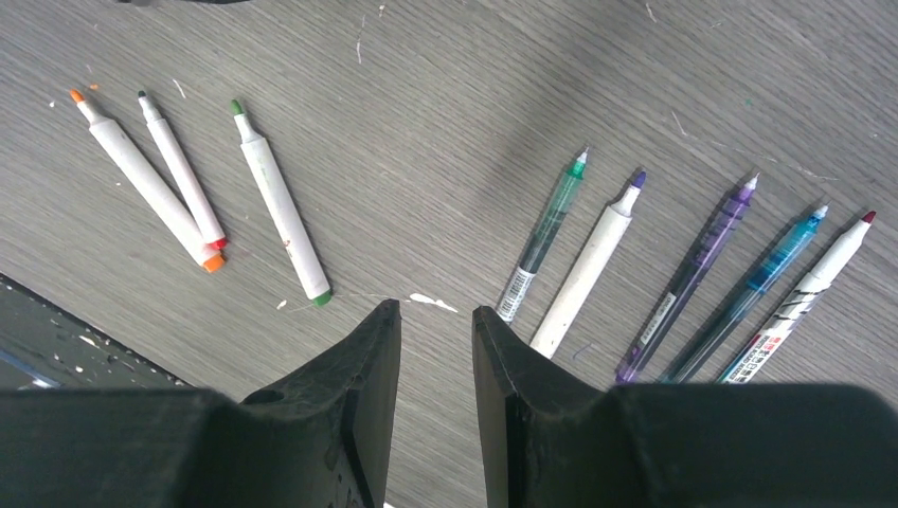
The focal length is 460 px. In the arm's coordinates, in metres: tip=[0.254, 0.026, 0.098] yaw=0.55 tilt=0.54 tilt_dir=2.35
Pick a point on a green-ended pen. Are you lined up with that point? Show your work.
Green-ended pen: pixel (569, 184)
Going straight down, the gripper lands at: (460, 235)
Error right in the image ≈ 0.050 m
Error up in the image ≈ 0.029 m
Image right, in the arm's axes = (cos(yaw), sin(yaw)) = (cos(0.55), sin(0.55)) = (0.853, 0.523)
Image up, in the arm's axes = (-sin(yaw), cos(yaw)) = (-0.523, 0.853)
Move = error right × image right + error up × image up = 0.050 × (0.853, 0.523) + 0.029 × (-0.523, 0.853) = (0.027, 0.051) m
Goal = tip + move = (0.254, 0.026) + (0.027, 0.051) = (0.281, 0.077) m
Distance to move = √(0.027² + 0.051²) = 0.058 m
Lined up (within 0.02 m)? 0.058 ≥ 0.02, so no
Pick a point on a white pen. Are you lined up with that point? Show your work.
White pen: pixel (612, 224)
Going straight down, the gripper lands at: (460, 235)
Error right in the image ≈ 0.071 m
Error up in the image ≈ 0.011 m
Image right, in the arm's axes = (cos(yaw), sin(yaw)) = (cos(0.55), sin(0.55)) = (0.853, 0.523)
Image up, in the arm's axes = (-sin(yaw), cos(yaw)) = (-0.523, 0.853)
Move = error right × image right + error up × image up = 0.071 × (0.853, 0.523) + 0.011 × (-0.523, 0.853) = (0.055, 0.047) m
Goal = tip + move = (0.254, 0.026) + (0.055, 0.047) = (0.309, 0.073) m
Distance to move = √(0.055² + 0.047²) = 0.072 m
Lined up (within 0.02 m)? 0.072 ≥ 0.02, so no
